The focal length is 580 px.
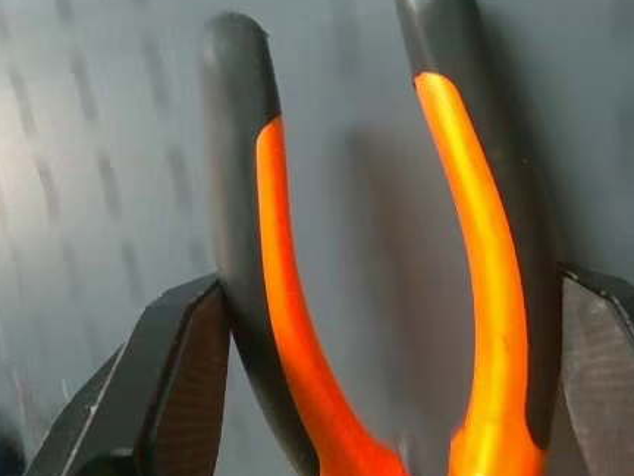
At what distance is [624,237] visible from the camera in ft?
0.35

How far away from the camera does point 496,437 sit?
88mm

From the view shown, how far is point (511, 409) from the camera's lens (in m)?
0.09

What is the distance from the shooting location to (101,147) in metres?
0.15

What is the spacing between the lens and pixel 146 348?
7.4 centimetres

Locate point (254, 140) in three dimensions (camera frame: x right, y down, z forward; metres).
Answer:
(-0.009, -0.014, 0.086)

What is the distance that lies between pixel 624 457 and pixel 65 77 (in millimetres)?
145

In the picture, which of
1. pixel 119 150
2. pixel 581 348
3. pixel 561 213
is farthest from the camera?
pixel 119 150

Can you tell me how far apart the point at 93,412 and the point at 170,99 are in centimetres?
8.7

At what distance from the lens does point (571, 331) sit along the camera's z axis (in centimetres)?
8.8

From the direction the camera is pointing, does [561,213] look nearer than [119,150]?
Yes

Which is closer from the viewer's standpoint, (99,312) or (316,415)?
(316,415)

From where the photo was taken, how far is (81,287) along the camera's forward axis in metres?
0.17

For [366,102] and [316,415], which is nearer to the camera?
[316,415]

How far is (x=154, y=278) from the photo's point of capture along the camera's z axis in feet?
0.50

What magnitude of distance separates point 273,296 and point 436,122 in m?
0.04

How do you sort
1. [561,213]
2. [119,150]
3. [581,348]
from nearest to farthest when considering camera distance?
[581,348]
[561,213]
[119,150]

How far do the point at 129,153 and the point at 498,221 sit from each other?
0.10m

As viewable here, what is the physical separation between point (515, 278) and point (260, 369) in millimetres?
41

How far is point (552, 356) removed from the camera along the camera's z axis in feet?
0.29

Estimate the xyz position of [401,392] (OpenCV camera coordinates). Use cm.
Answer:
(1.9, 3.4, 12.8)

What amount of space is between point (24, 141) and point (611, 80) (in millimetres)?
145

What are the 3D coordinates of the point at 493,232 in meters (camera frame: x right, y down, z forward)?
(0.027, -0.001, 0.087)
